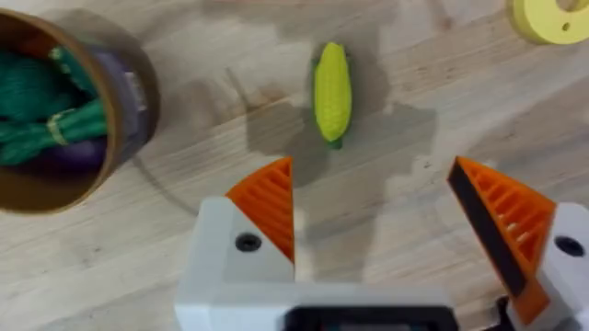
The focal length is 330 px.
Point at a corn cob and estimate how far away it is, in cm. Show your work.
Position in the image: (331, 91)
Endpoints: (332, 42), (332, 147)
Size in the image = 147 - 42 = 105 px
Physical size ~ 9.5 cm
Depth = focal length * physical size / size in the image = 330 * 9.5 / 105 = 29.9 cm
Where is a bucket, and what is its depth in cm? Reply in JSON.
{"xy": [115, 138], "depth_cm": 23.8}
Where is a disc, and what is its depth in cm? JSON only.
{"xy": [552, 18], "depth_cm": 30.5}
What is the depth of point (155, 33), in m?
0.313
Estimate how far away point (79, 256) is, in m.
0.357
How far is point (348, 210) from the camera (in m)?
0.353
